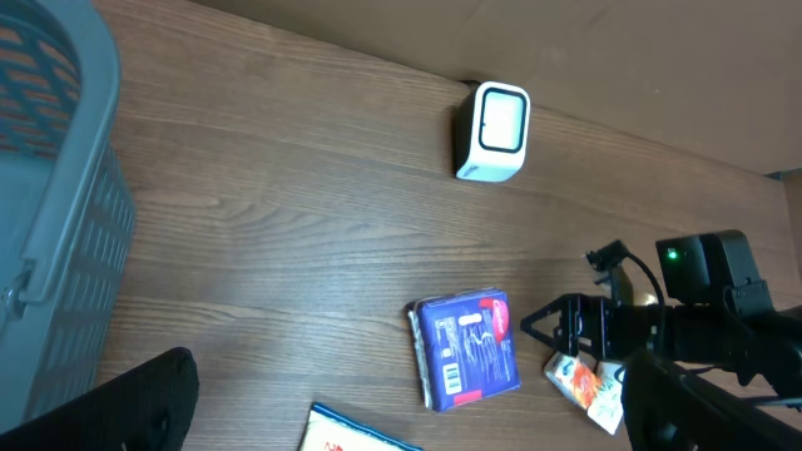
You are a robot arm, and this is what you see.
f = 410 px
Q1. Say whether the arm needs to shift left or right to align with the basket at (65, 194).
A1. With the gripper as reference, the basket at (65, 194) sits to the left.

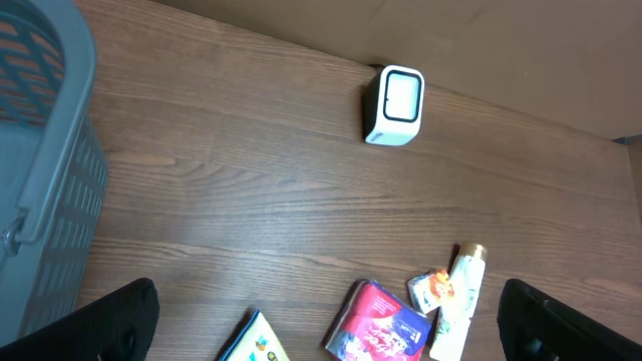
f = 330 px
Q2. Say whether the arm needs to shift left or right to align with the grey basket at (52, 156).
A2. With the gripper as reference, the grey basket at (52, 156) sits to the left.

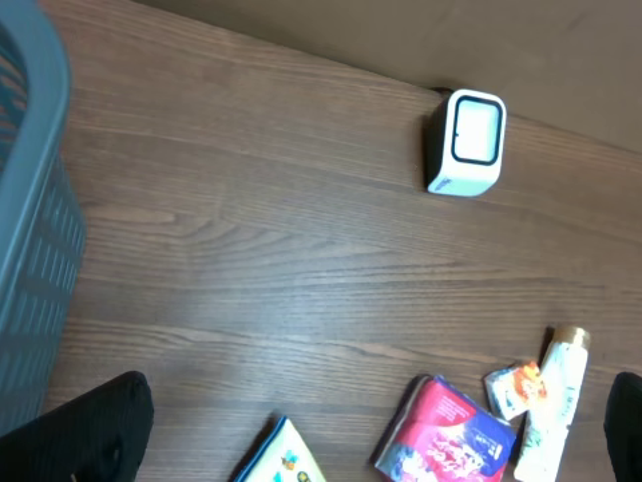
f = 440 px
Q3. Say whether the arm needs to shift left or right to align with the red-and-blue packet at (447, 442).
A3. With the gripper as reference, the red-and-blue packet at (447, 442) sits to the right.

